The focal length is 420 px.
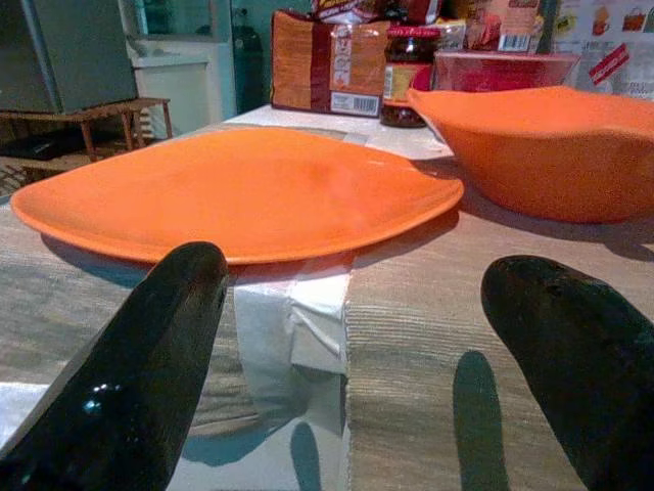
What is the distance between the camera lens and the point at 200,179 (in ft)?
0.92

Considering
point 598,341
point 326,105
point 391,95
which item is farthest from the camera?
point 326,105

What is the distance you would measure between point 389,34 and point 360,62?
0.209ft

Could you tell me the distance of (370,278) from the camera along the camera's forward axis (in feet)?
0.58

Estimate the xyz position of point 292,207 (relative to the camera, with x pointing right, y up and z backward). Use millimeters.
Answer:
(-21, 20, -247)

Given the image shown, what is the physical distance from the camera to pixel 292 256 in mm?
164

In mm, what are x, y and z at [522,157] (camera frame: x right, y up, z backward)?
(94, 41, -198)

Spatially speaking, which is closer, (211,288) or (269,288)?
(211,288)

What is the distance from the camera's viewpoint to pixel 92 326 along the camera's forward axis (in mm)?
194

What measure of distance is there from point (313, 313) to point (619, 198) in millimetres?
163

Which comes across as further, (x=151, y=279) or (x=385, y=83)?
(x=385, y=83)

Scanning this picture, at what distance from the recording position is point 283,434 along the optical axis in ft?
0.76

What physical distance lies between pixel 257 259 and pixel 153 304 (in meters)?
0.09

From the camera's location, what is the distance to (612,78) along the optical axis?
0.41 m

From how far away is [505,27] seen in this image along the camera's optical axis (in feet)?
1.29

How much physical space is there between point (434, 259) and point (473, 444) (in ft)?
0.26

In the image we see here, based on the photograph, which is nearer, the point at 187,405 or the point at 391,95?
the point at 187,405

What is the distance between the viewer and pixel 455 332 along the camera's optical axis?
0.490 feet

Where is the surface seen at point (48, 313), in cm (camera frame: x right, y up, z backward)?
(-13.6, -3.5, -20.0)

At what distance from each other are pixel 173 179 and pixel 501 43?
1.102ft

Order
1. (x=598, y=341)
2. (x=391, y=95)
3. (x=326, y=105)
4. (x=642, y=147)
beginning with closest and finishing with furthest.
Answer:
(x=598, y=341) → (x=642, y=147) → (x=391, y=95) → (x=326, y=105)

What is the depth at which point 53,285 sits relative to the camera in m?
0.19

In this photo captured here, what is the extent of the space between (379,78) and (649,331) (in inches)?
20.18
